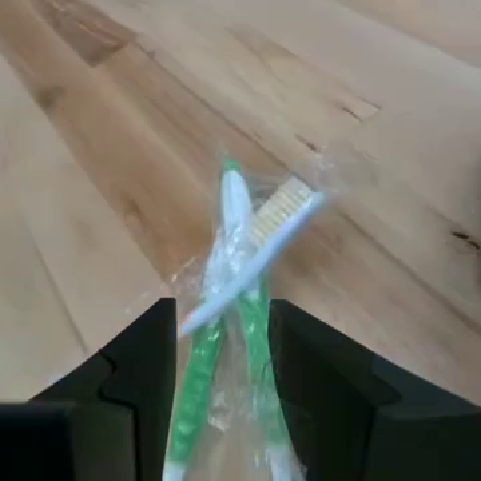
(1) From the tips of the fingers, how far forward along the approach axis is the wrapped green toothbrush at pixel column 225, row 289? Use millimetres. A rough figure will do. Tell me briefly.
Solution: 56mm ahead.
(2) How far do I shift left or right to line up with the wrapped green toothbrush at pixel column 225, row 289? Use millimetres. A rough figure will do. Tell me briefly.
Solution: About 6mm right.
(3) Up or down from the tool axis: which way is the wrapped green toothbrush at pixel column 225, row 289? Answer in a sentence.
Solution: Go down.
